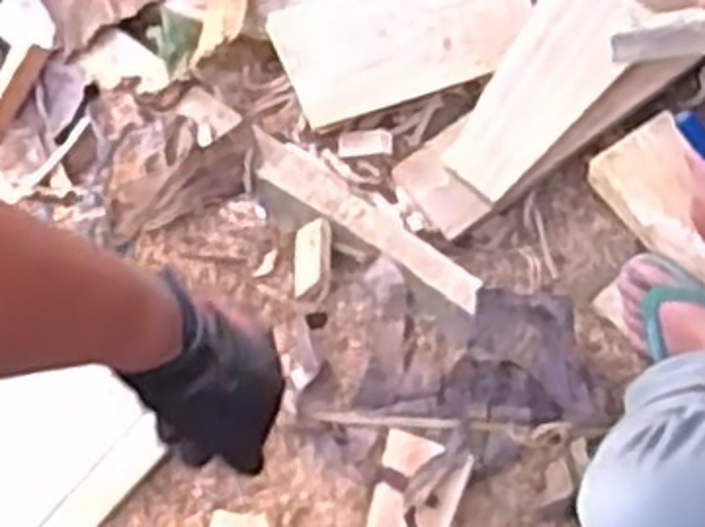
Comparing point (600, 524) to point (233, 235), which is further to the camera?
point (233, 235)

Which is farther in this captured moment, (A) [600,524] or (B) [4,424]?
(B) [4,424]

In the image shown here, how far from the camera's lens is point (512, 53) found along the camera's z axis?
4.967ft

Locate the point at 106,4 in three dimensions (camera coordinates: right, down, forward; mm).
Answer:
(-356, -374, 1679)

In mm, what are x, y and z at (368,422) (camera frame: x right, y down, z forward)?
(17, 181, 1382)

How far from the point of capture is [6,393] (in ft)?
4.45

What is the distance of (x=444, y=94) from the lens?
60.68 inches

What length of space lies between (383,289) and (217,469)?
289 mm

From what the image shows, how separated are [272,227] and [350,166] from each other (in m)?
0.13

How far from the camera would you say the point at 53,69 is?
5.465 feet

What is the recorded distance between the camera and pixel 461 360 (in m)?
1.36

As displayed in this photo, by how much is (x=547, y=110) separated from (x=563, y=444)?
0.40 m

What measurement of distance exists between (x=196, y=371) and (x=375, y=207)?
0.92 metres

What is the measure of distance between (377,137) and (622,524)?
0.70 meters

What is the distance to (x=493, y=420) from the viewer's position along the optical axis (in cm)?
138.1

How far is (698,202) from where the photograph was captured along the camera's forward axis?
51.45 inches

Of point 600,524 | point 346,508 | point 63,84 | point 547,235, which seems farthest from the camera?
point 63,84

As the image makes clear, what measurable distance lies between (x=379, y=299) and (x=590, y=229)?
28.3 cm

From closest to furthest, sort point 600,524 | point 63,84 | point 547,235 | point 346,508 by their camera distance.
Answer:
point 600,524 → point 346,508 → point 547,235 → point 63,84

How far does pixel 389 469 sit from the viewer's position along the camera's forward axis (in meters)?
1.34

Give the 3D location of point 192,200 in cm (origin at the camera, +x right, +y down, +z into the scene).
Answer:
(-21.0, -8.3, 154.7)

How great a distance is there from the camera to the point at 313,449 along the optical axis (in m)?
1.38
